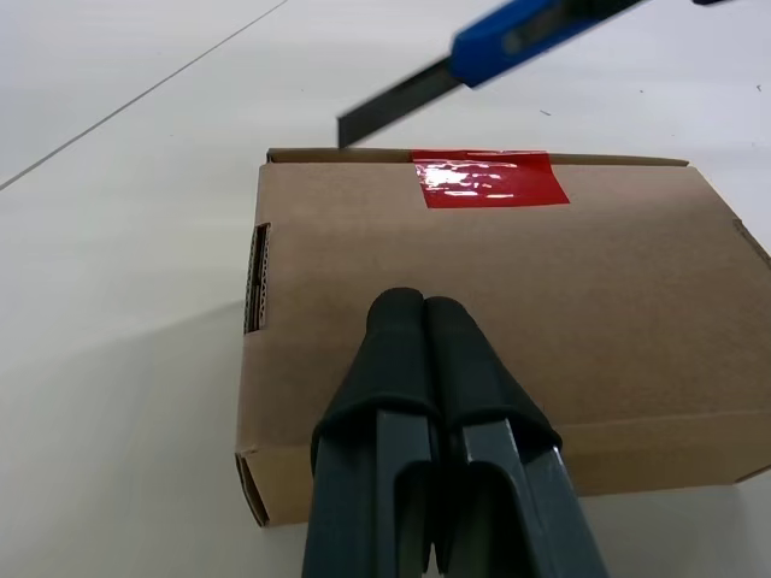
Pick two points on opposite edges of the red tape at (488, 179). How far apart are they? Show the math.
True span ~ 4.4 cm
Edge pixels: (418, 179), (555, 179)
Apparent span = 555 - 418 = 137 px
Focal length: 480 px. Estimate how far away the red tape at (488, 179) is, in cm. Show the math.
Depth = focal length * true span / apparent span = 480 * 4.4 / 137 = 15.4 cm
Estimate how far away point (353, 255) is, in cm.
12.2
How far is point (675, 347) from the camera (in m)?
0.108
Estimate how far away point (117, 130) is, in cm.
26.0
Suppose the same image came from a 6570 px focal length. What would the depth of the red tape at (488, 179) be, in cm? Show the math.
Depth = focal length * true span / apparent span = 6570 * 4.4 / 137 = 211.0 cm
